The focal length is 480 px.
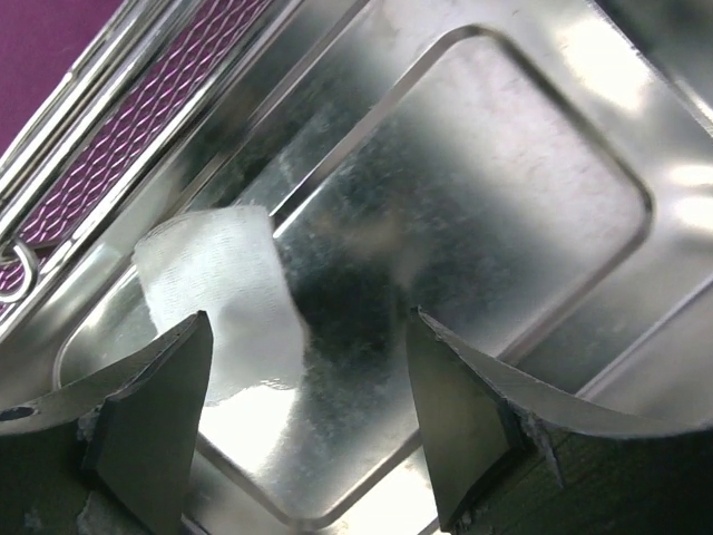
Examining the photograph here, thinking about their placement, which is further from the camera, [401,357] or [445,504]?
[401,357]

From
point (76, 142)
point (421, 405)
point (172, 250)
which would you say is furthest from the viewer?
point (172, 250)

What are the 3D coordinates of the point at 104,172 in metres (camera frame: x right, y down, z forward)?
(-0.059, -0.022, 0.107)

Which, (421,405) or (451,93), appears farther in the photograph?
(451,93)

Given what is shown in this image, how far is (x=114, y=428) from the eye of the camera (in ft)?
0.24

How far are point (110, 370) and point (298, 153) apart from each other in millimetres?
93

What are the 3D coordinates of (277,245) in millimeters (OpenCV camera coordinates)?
(-27, -7, 164)

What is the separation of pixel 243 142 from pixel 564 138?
104mm

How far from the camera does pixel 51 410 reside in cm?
7.2

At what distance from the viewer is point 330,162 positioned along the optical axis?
160 millimetres

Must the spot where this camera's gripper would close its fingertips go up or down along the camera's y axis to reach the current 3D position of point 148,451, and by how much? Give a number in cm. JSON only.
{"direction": "down", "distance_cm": 1.8}

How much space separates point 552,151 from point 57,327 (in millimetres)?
173

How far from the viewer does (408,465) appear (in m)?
0.18

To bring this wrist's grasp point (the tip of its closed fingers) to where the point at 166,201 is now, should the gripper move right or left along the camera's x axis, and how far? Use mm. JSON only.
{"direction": "left", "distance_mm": 46}

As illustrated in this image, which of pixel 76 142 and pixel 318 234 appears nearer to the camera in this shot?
pixel 76 142

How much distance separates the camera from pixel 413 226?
16.5 centimetres

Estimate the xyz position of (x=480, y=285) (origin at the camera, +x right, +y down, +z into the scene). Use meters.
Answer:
(0.042, 0.006, 0.169)

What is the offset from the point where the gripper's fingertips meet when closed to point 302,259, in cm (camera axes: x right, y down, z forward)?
(-0.4, -2.0, 1.6)

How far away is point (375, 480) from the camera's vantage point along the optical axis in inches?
7.06

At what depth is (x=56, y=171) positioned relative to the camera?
0.321 ft

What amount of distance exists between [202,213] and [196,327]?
0.152ft

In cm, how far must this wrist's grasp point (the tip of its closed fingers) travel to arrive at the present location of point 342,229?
3.6

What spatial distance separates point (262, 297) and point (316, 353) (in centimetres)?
2.8

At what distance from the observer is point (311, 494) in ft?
0.59

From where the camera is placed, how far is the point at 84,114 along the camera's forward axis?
0.313 ft

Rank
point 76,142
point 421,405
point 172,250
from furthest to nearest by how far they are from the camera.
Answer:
1. point 172,250
2. point 421,405
3. point 76,142

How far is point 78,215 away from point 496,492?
0.348 ft
